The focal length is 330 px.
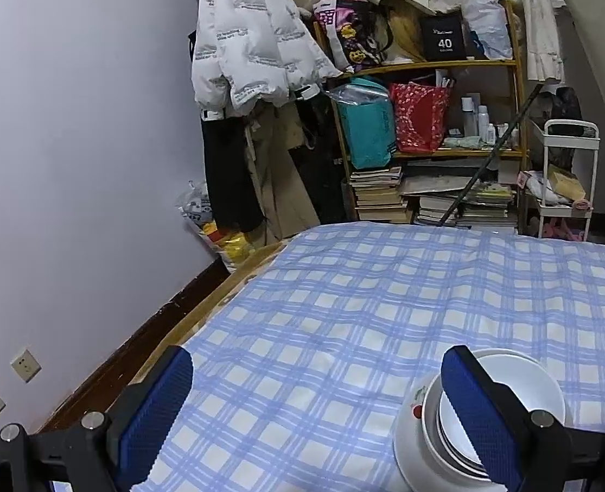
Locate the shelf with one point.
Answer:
[467,63]

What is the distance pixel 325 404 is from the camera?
358mm

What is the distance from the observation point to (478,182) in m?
1.104

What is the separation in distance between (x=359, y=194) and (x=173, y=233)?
761 millimetres

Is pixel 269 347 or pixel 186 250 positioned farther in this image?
pixel 186 250

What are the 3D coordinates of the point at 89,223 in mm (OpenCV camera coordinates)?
(-742, -84, 998)

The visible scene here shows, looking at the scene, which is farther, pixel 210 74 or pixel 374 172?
pixel 374 172

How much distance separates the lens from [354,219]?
4.499 feet

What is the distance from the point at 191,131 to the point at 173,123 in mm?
93

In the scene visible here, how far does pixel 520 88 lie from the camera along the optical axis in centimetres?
84.2

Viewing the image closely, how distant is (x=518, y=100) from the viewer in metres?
0.880

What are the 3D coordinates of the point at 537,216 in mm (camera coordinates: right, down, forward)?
(978, -132, 1145)

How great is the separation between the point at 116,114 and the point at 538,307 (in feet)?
4.401

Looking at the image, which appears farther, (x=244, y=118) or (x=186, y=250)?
(x=186, y=250)

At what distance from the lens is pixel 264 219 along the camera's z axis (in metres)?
1.330

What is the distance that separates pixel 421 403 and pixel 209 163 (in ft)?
3.637

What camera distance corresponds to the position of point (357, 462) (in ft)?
0.933

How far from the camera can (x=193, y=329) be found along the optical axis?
0.572m
